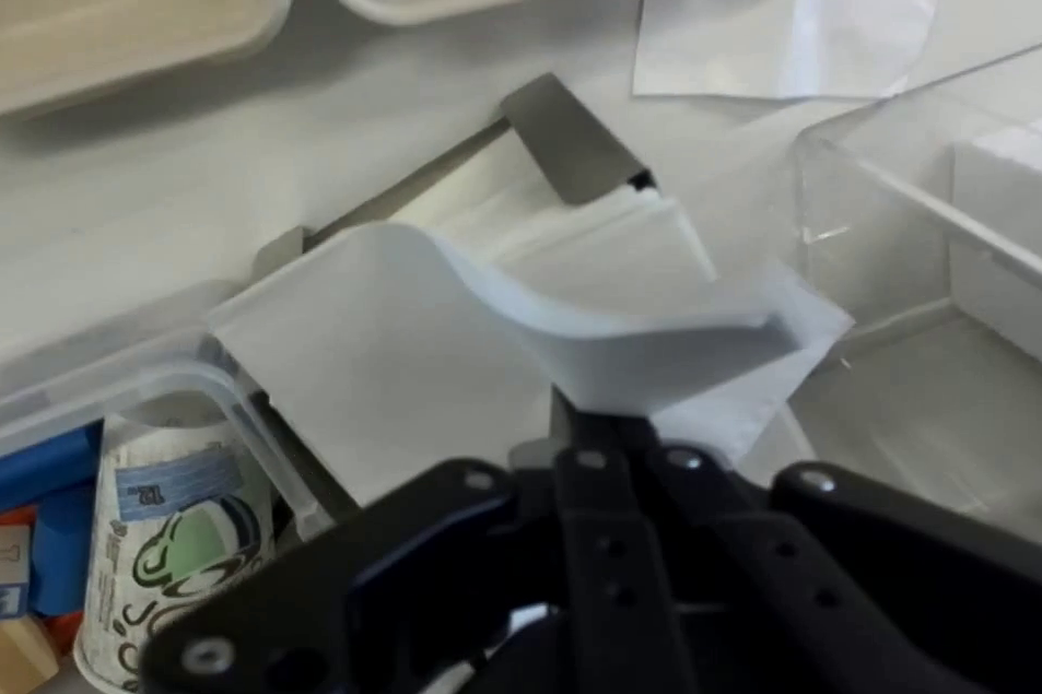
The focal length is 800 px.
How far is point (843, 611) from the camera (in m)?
0.086
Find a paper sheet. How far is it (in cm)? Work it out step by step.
Pixel: (782, 22)
Endpoints: (642, 22), (932, 22)
Size in pixels = 932 - 642 = 290 px
Actual size ≈ 11.9 cm
Distance = focal length * actual size / size in pixels = 800 * 11.9 / 290 = 32.8 cm
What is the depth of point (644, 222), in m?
0.209
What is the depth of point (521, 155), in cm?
28.4
